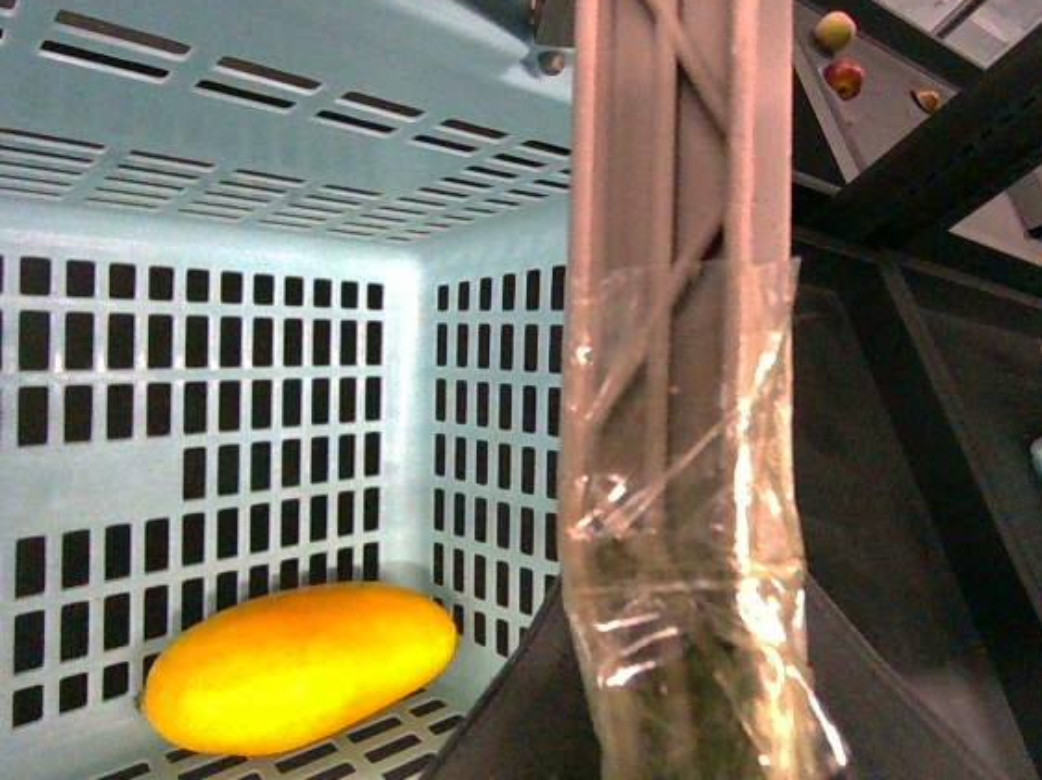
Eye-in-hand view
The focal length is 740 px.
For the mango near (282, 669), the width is 58 millimetres.
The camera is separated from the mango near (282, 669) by 269 millimetres.
